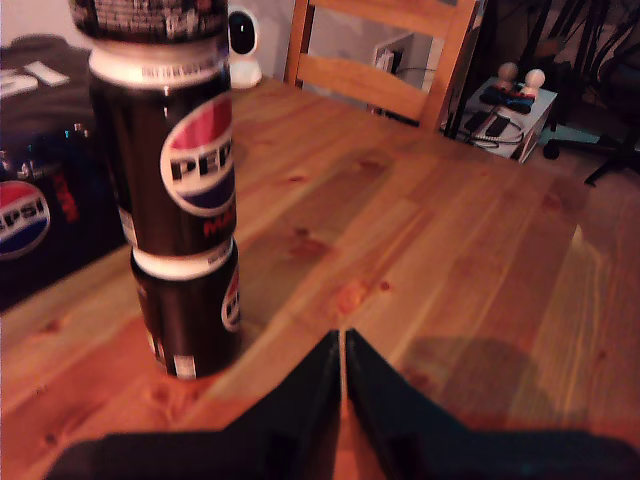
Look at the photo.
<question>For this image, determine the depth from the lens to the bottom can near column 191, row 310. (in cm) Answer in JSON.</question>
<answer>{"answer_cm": 27.8}</answer>
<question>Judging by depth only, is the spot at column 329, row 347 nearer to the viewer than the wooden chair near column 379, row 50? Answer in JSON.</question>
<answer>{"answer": true}</answer>
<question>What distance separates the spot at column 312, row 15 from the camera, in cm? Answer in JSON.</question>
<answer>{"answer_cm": 84.8}</answer>
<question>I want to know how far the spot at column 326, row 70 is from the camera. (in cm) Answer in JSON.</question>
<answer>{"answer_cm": 85.6}</answer>
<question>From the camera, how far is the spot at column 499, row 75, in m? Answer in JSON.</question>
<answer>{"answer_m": 1.882}</answer>
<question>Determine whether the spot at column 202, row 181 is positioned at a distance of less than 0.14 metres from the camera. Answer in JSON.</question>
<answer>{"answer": false}</answer>
